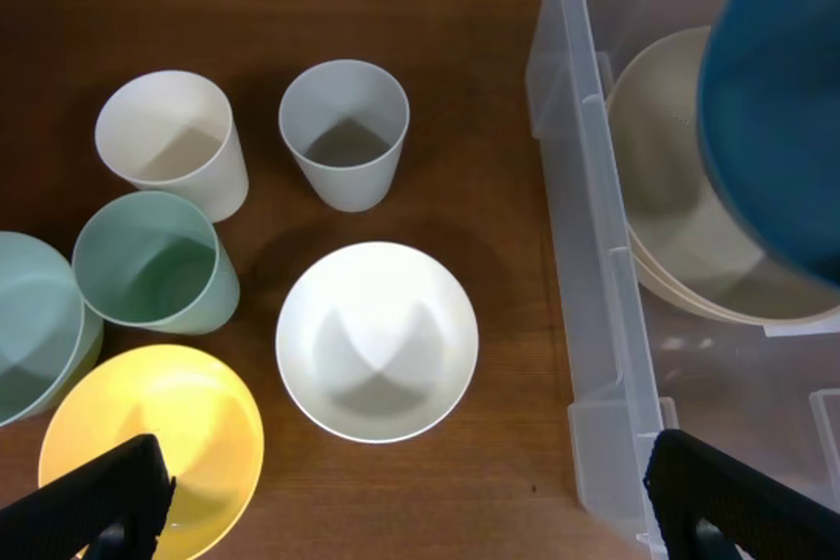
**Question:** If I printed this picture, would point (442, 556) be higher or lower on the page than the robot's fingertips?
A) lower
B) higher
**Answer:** A

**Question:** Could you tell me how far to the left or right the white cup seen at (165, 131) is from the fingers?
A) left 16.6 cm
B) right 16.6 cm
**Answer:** A

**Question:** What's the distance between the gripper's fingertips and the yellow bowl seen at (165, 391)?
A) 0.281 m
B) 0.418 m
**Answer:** A

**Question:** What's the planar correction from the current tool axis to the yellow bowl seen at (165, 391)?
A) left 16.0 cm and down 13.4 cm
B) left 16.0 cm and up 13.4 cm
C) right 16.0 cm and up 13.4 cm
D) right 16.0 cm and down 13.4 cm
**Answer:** A

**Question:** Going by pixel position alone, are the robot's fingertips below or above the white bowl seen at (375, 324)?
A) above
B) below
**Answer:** B

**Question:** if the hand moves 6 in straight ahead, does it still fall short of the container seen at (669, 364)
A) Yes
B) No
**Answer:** A

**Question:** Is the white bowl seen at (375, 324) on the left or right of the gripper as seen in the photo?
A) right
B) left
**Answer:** B

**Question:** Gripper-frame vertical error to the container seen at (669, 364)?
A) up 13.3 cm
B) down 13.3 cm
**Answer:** B

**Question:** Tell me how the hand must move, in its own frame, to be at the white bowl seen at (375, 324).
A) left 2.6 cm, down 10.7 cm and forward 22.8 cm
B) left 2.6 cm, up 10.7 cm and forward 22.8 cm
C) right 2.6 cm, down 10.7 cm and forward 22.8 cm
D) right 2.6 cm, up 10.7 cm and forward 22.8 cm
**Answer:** A

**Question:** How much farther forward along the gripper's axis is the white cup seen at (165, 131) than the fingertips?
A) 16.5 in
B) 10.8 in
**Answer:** B

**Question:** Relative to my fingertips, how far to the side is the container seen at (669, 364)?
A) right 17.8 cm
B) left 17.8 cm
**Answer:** A

